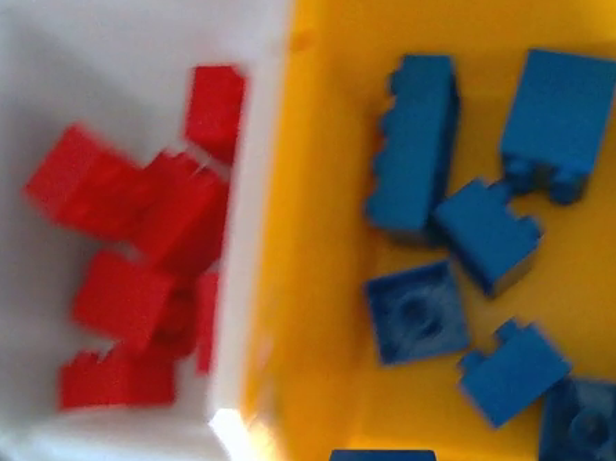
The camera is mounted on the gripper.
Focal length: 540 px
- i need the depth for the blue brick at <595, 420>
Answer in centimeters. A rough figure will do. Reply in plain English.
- I'd say 17 centimetres.
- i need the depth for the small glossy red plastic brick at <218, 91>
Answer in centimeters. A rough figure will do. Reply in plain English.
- I'd say 21 centimetres.
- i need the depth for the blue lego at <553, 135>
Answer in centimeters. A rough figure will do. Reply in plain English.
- I'd say 18 centimetres.
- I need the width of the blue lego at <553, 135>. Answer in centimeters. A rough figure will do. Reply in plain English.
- Around 3 centimetres, I'd say.
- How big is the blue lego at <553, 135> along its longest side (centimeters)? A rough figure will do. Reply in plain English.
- That's around 4 centimetres.
